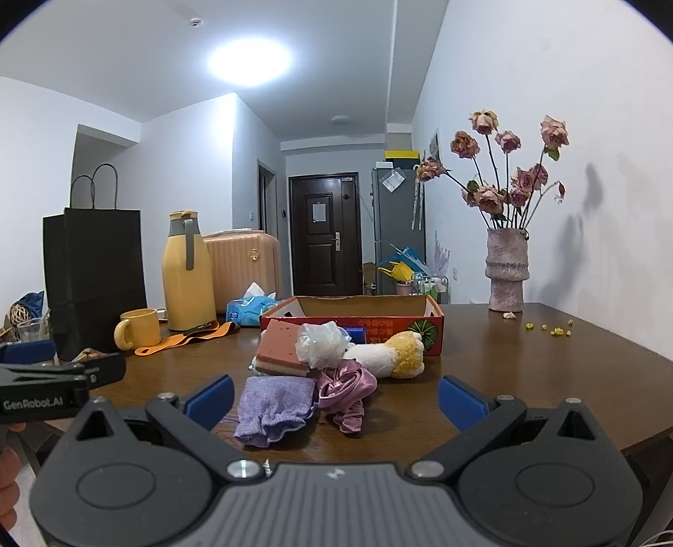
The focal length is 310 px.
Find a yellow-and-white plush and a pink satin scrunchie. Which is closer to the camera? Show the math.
Yellow-and-white plush: pixel (396, 354), depth ~ 42.0 cm
Pink satin scrunchie: pixel (347, 391), depth ~ 30.9 cm
Depths: 30.9 < 42.0
Answer: pink satin scrunchie
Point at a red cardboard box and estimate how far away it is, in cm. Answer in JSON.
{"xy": [382, 327], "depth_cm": 52.6}
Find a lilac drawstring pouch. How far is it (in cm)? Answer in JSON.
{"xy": [276, 406], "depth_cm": 31.4}
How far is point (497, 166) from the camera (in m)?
1.213
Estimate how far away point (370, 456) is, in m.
0.272
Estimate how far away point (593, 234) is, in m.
0.608
